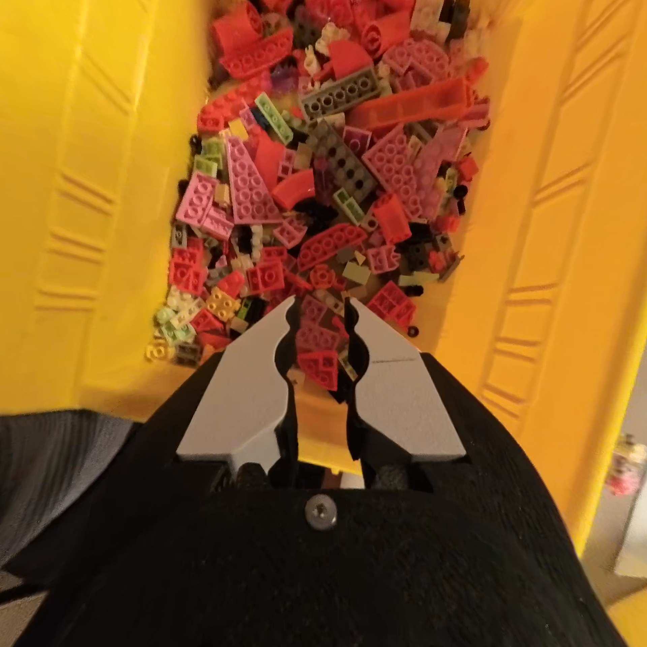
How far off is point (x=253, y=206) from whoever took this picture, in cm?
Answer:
17.3 centimeters
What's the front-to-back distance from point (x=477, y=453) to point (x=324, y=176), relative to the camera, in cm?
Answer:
10.2 centimeters
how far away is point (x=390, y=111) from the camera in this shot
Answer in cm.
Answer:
16.2 centimeters
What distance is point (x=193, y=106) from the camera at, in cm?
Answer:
16.7 centimeters
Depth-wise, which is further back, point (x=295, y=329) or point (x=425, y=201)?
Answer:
point (x=425, y=201)
